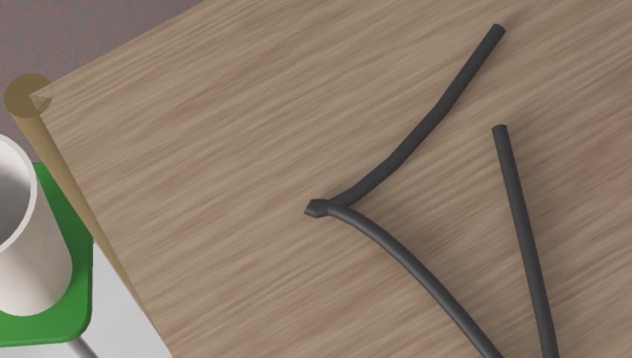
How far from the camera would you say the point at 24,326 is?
741mm

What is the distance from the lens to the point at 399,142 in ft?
1.683

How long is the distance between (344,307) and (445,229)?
47mm

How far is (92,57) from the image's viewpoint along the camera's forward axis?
1998mm

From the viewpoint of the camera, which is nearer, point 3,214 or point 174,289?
point 174,289

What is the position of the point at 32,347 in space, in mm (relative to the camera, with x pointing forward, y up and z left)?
(982, -121, 203)

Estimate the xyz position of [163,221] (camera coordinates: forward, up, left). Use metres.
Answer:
(0.509, -0.016, 0.056)

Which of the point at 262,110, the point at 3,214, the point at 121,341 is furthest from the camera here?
the point at 121,341

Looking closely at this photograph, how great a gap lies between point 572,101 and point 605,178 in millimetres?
33

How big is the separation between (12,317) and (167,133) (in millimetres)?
262

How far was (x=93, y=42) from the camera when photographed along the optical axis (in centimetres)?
200.7

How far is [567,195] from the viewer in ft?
1.636

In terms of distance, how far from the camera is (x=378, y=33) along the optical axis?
0.532 meters

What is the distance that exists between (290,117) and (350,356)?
0.097 metres

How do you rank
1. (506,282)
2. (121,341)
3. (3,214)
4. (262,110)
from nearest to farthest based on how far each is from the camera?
1. (506,282)
2. (262,110)
3. (3,214)
4. (121,341)

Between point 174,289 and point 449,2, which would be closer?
point 174,289

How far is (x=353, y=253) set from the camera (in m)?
0.497

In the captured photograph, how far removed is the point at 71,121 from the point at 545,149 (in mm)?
180

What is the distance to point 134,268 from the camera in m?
0.502

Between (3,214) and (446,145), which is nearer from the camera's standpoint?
(446,145)

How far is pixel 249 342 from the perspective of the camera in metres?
0.487

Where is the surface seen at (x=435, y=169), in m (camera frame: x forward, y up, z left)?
(0.507, 0.003, -0.044)

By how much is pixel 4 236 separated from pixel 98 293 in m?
0.246
